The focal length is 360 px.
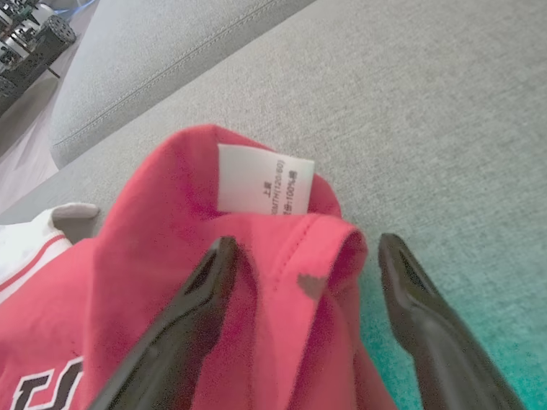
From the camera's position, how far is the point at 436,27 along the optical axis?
0.585ft

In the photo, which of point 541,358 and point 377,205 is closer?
point 541,358

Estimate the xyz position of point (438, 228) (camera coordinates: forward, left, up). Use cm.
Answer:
(12.5, -6.0, -0.8)

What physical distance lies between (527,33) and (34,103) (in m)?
2.552

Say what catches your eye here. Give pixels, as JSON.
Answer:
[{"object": "white label", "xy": [264, 179]}]

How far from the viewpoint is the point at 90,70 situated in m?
0.556

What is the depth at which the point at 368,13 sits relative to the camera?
0.716 ft

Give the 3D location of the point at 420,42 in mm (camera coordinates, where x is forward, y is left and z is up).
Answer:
(178, -77, 85)

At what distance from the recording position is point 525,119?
0.419 ft

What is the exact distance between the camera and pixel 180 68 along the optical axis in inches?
18.37

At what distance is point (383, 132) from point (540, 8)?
95 millimetres

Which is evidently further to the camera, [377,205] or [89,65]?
[89,65]

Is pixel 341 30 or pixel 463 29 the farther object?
pixel 341 30

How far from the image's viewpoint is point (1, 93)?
243.0cm

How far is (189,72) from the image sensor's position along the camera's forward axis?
47.0 centimetres

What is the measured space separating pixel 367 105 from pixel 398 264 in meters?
0.107

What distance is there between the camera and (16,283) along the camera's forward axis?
0.213 metres

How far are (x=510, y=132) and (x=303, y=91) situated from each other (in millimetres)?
114
